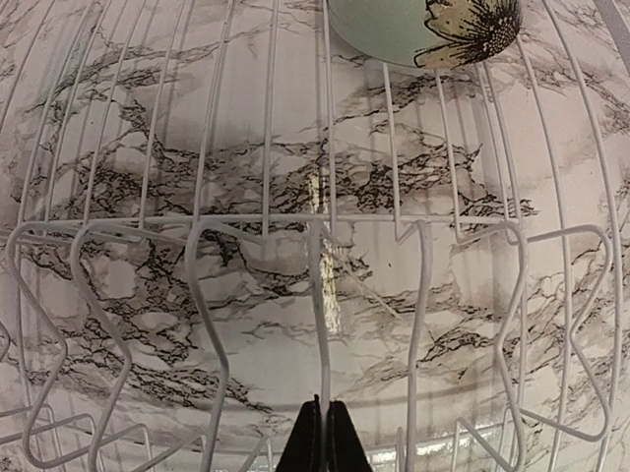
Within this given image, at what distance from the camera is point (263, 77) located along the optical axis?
181 mm

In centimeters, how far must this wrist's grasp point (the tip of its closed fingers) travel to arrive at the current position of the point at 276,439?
8.3

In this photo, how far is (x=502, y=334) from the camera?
17.3 cm

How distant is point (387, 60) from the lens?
158mm

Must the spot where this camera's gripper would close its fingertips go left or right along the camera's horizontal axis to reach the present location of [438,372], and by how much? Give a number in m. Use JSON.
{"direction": "right", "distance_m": 0.064}

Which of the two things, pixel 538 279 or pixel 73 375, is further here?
pixel 538 279

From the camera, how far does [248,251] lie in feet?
0.547

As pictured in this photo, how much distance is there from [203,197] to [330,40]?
0.129 meters

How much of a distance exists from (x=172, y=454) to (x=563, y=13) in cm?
50.2

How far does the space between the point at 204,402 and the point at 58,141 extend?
18.7 centimetres

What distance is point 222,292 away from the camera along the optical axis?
0.163 m

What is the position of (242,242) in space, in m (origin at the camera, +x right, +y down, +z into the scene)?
(-0.040, 0.000, 0.167)

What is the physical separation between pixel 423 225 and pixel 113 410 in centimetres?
20.5

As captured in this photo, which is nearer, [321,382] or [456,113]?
[321,382]

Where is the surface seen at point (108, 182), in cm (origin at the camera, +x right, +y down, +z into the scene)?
(-12.3, -3.5, 16.4)

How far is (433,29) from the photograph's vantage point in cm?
12.7

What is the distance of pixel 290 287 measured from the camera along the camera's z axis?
0.166m

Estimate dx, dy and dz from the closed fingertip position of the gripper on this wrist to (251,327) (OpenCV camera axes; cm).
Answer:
(-3.6, -1.0, 6.9)

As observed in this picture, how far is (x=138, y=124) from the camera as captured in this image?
17.0 centimetres

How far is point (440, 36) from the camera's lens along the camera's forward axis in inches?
5.14

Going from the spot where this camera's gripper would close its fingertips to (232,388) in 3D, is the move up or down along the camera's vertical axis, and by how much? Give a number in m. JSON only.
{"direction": "down", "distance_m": 0.022}

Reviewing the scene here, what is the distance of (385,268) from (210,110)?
0.133 metres

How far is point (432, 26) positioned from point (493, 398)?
0.674 ft

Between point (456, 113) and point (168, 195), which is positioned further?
point (456, 113)

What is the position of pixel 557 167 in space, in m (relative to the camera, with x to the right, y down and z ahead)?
(0.170, -0.054, 0.194)
